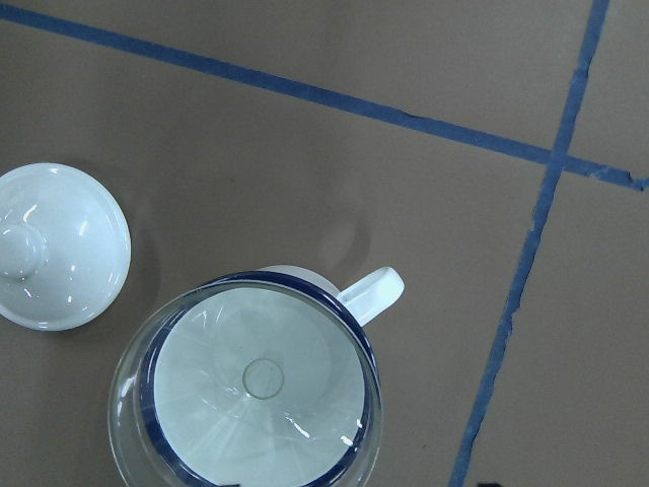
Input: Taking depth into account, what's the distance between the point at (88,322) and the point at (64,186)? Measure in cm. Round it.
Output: 9
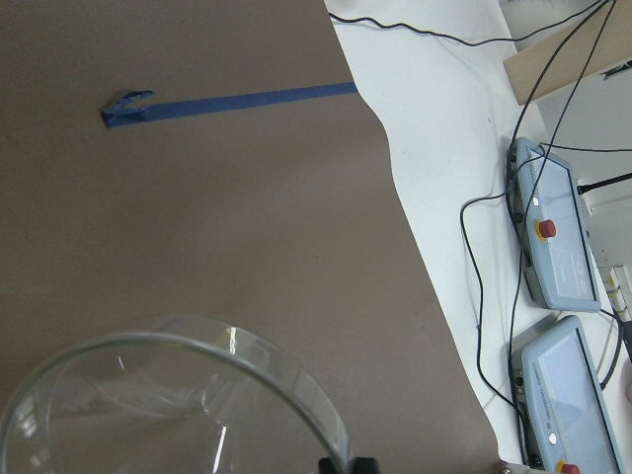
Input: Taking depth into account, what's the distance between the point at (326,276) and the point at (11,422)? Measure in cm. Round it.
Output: 20
